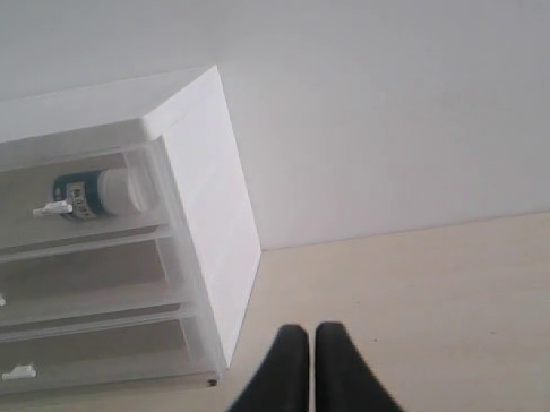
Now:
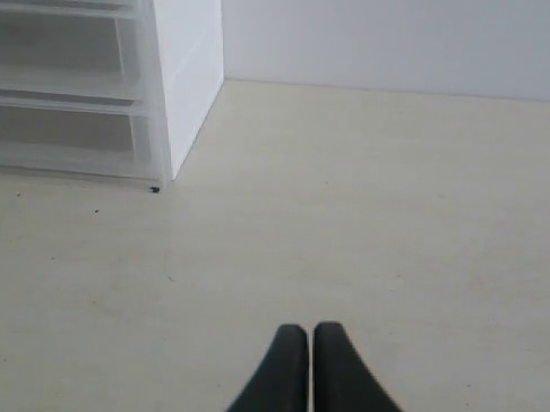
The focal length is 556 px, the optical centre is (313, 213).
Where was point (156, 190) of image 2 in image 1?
[214, 383]
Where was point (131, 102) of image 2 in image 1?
[179, 305]
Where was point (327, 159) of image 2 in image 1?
[372, 313]
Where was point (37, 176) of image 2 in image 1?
[102, 391]
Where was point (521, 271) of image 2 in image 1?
out of view
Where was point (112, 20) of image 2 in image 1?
[153, 241]
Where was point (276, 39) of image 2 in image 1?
[302, 207]
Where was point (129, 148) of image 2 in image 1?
[183, 348]
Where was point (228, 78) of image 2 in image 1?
[265, 250]
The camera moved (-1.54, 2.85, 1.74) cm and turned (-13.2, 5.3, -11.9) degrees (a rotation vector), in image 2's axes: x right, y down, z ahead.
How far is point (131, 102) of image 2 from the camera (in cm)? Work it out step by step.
Match in image 1: (179, 305)
Lens distortion: small
With the camera's turn undone = (179, 305) rotated by (13.2, -5.3, 11.9) degrees = (121, 142)
Disparity in y = 142 - 102 = 40 px
Pixels from centre = 142 - 213 = -71 px
Depth = (focal length * move down - pixels from centre * move ahead) / disparity = (556 * 2.85 - (-71) * 1.74) / 40 = (1584.6 - (-123.54)) / 40 = 1708.14 / 40 = 42.7 cm
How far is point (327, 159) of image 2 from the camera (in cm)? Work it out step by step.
Match in image 1: (372, 313)
Lens distortion: small
With the camera's turn undone = (372, 313) rotated by (13.2, -5.3, 11.9) degrees = (312, 189)
Disparity in y = 189 - 159 = 30 px
Pixels from centre = 189 - 213 = -24 px
Depth = (focal length * move down - pixels from centre * move ahead) / disparity = (556 * 2.85 - (-24) * 1.74) / 30 = (1584.6 - (-41.76)) / 30 = 1626.36 / 30 = 54.2 cm
